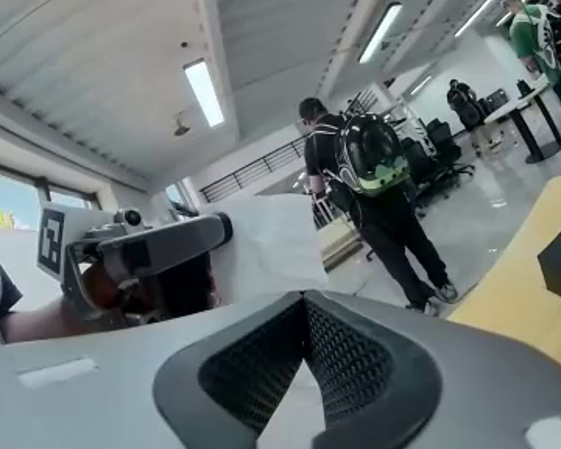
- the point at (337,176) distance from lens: 1.33 m.
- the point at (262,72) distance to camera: 2.61 m.
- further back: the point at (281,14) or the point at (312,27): The point at (312,27).
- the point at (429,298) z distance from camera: 1.40 m.
